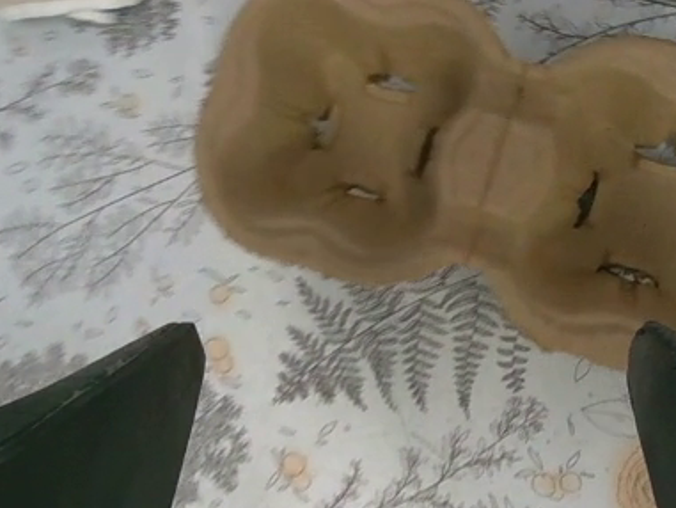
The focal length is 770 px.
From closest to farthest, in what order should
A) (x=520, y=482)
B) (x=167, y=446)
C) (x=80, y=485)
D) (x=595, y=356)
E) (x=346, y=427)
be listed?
(x=80, y=485)
(x=167, y=446)
(x=595, y=356)
(x=520, y=482)
(x=346, y=427)

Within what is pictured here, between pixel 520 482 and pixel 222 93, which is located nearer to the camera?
pixel 222 93

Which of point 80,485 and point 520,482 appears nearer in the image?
point 80,485

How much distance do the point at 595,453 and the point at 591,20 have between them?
0.563 feet

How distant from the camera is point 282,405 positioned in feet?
1.094

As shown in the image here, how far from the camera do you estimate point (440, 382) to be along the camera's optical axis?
1.026ft

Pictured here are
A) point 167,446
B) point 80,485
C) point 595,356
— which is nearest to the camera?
point 80,485

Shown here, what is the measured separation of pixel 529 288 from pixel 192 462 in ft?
0.586

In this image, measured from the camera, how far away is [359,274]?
26.6cm

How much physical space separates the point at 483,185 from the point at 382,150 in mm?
64

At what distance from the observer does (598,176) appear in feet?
0.909

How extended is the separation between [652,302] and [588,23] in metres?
0.115

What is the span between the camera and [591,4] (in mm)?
296

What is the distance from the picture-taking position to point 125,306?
356 mm

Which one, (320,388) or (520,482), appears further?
(320,388)

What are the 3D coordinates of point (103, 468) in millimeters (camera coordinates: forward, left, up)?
(110, 32, -29)

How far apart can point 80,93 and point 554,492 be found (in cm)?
27.2

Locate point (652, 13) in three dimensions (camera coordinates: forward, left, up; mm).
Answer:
(289, -123, 94)

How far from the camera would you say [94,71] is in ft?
1.186

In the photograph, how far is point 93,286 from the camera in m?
0.361

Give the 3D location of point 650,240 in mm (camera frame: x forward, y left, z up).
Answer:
(273, -115, 5)

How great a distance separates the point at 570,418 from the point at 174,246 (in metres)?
0.185

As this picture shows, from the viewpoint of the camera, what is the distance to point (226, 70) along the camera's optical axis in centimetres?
27.9
